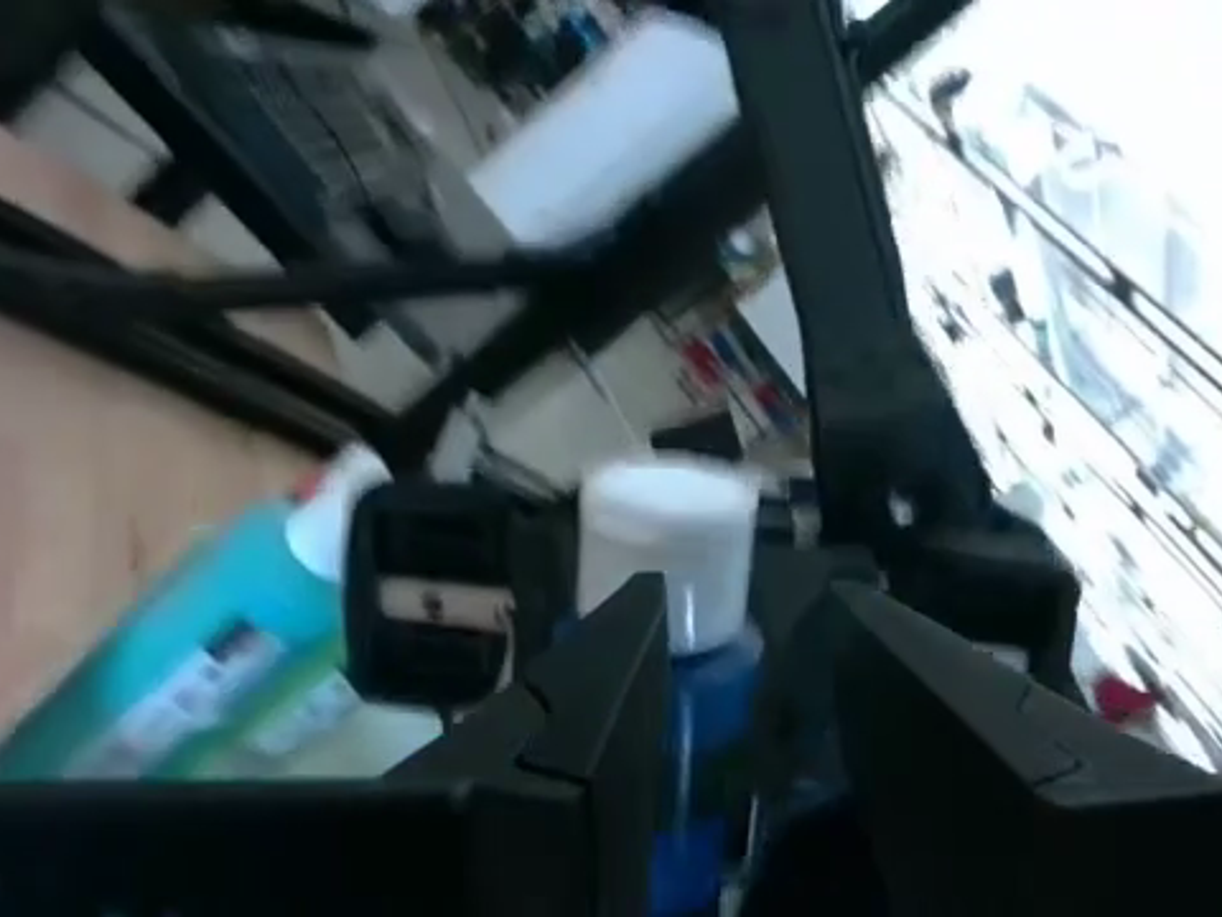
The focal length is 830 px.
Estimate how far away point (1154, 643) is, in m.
4.12
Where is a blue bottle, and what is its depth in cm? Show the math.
Position in the image: (235, 620)
Opposite edges: (153, 587), (252, 701)
Size in pixels = sqrt((252 - 153)^2 + (701 - 587)^2) = 151 px
Physical size ≈ 5.1 cm
Distance from the camera = focal length * physical size / size in pixels = 830 * 5.1 / 151 = 28.0 cm
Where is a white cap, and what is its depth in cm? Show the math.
Position in the image: (670, 508)
Opposite edges: (580, 544), (750, 562)
Size in pixels = sqrt((750 - 580)^2 + (562 - 544)^2) = 171 px
Physical size ≈ 3.4 cm
Distance from the camera = focal length * physical size / size in pixels = 830 * 3.4 / 171 = 16.5 cm
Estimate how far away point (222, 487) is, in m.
0.48
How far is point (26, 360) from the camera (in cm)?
41.4
